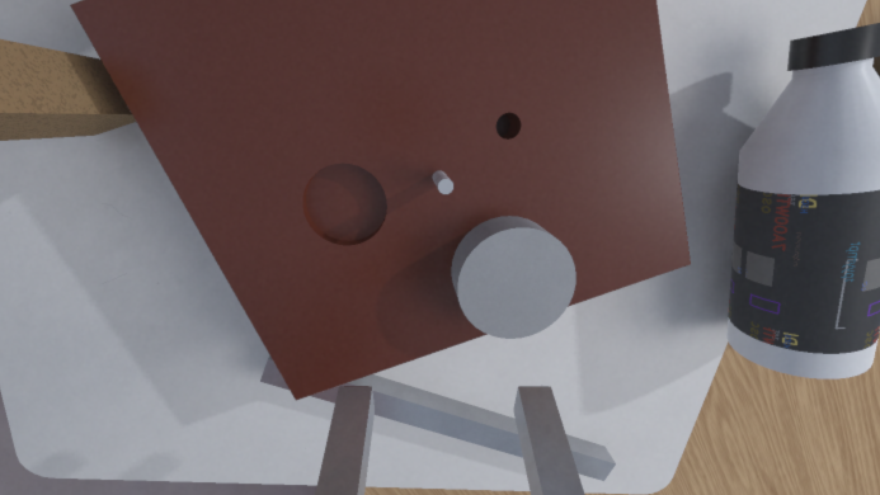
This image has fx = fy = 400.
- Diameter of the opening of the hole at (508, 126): 1 cm
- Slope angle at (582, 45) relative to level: 0 deg
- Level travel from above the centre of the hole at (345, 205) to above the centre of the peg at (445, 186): 4 cm
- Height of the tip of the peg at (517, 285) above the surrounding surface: 2 cm
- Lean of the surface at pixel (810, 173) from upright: 41 deg
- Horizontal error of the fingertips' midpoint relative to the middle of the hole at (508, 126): 9 cm
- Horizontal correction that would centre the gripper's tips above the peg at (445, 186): 6 cm
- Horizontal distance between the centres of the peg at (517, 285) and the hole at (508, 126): 6 cm
